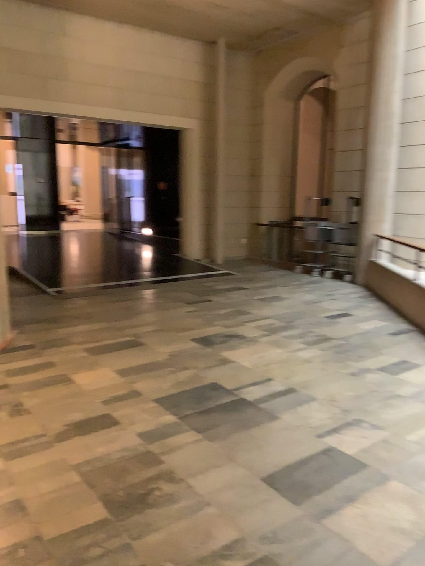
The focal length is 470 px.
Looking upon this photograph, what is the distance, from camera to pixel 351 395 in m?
3.63

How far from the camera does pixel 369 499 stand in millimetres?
2389

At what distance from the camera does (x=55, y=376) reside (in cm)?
395

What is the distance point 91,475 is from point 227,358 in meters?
2.06

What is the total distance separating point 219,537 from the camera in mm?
2117

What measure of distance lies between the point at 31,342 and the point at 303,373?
2.70m

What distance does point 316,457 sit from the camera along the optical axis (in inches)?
109

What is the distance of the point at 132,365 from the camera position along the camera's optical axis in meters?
4.25

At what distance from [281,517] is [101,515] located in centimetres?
86

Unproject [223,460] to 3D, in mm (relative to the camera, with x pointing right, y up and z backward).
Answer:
(59, -1037, -2740)

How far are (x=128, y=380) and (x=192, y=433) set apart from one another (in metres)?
1.04

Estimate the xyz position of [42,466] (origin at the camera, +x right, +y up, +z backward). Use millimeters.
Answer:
(-964, -1043, -2658)

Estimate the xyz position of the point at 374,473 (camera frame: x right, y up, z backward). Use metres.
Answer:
(0.89, -1.06, -2.62)

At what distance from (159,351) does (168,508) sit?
7.74 ft

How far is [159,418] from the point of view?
3.25m

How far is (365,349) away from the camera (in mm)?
4684

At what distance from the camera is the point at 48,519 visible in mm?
2236
